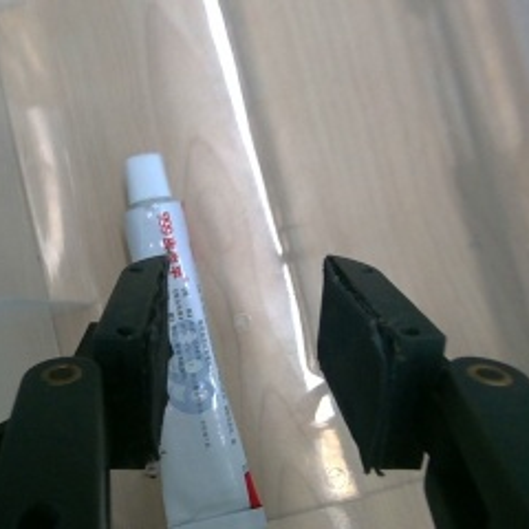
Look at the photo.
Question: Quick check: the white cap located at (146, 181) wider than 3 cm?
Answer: no

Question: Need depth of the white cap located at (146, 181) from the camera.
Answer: The camera is 0.169 m from the white cap located at (146, 181).

